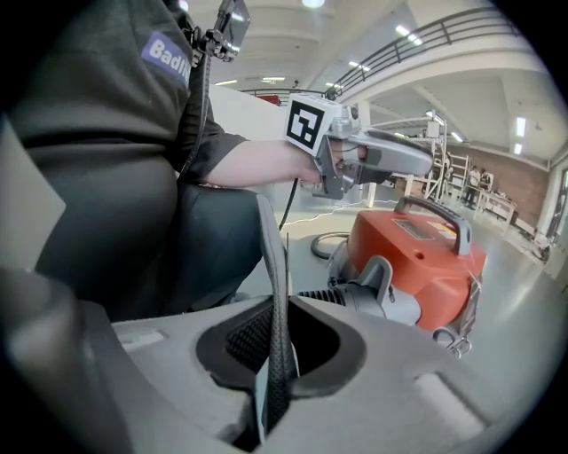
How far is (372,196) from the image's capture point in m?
1.326

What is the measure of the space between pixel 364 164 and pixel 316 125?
0.078 meters

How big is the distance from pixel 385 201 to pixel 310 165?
6.516ft

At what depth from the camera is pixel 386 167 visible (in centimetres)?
13.3

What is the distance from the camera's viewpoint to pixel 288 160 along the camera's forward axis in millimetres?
203

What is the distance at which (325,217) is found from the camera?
3.988 feet

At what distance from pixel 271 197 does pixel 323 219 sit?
1159 millimetres

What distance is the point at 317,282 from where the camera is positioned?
1.888 feet

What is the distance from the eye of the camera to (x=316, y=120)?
135 mm

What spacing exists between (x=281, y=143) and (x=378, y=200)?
1.991 meters

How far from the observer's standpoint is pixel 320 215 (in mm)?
1258

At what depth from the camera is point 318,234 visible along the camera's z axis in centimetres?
95.5

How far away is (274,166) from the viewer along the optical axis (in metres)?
0.208

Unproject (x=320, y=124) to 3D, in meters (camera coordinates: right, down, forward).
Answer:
(0.044, -0.127, 0.136)

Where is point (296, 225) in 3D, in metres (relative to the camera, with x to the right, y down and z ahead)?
(0.101, -0.030, 1.113)

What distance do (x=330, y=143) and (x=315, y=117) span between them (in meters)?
0.037

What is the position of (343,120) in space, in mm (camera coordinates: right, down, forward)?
(78, -147, 143)
